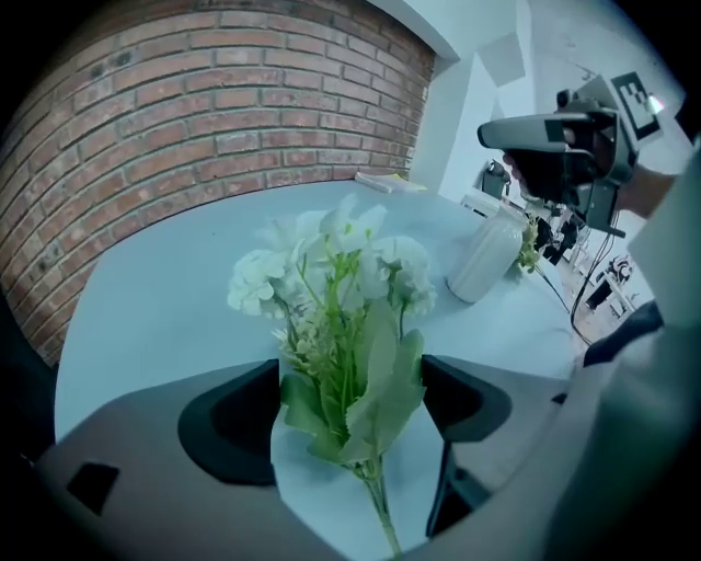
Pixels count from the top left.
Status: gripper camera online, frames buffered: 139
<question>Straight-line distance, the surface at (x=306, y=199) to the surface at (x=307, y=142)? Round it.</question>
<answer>Approx. 22 centimeters</answer>
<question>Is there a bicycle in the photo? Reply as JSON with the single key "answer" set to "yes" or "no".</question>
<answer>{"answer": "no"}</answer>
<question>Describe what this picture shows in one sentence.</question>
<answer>A wrist or hand-held gripper camera looks over a pale table where a bunch of white flowers with green leaves sits between the gripper's jaws, with a brick wall behind and another gripper device held up at the right.</answer>
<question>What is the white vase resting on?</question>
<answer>The white vase is lying on the pale table.</answer>
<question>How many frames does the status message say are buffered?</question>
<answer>139 frames</answer>
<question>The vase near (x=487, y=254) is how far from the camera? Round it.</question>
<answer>Approx. 16 centimeters</answer>
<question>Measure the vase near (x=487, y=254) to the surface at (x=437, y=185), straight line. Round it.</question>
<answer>Approx. 74 centimeters</answer>
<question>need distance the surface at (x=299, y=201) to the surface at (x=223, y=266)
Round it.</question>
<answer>Approx. 26 centimeters</answer>
